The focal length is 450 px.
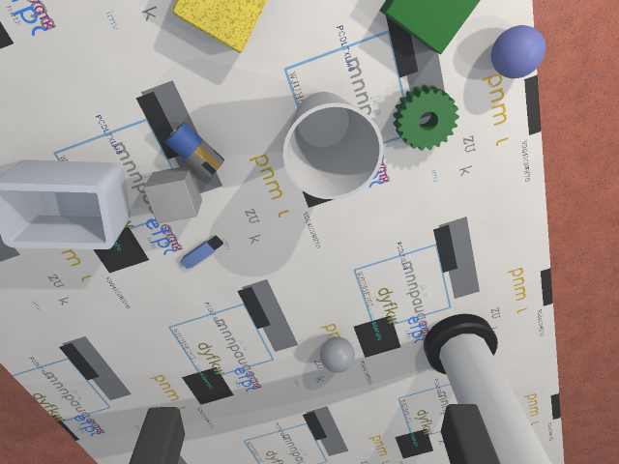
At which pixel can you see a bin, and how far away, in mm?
(60, 209), 451 mm

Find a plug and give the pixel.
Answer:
[201,252]

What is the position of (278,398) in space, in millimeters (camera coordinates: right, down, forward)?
(-43, 229, 613)

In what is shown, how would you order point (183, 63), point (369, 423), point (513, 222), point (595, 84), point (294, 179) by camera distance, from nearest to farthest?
point (294, 179) → point (183, 63) → point (513, 222) → point (369, 423) → point (595, 84)

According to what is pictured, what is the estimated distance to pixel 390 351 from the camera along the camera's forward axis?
58.2 cm

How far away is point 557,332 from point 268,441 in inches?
54.08

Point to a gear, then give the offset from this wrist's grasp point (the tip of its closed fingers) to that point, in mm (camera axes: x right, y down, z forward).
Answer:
(435, 122), offset (117, -160, 279)

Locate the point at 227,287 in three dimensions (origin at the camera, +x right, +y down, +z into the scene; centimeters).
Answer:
(-9.4, 6.4, 51.5)

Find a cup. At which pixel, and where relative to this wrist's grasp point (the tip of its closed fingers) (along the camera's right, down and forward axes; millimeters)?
[332, 147], offset (21, -140, 294)

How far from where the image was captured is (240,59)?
395 mm

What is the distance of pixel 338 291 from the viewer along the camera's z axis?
52.8cm

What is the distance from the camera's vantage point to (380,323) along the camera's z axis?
55.7 centimetres

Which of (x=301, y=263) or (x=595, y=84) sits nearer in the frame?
(x=301, y=263)

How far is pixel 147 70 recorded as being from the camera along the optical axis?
39.4 centimetres

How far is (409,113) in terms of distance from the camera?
40.7 cm

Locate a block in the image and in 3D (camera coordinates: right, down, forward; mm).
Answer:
[173, 194], at (-125, -34, 413)

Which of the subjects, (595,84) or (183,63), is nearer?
(183,63)

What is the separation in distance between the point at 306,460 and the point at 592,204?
47.03 inches

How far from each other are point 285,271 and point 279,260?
0.054ft

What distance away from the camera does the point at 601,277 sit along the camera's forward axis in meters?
1.52

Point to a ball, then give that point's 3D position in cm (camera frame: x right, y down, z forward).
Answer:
(517, 51), at (17.1, -14.8, 36.8)

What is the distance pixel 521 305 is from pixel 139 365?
0.49 m

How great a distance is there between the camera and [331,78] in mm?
408
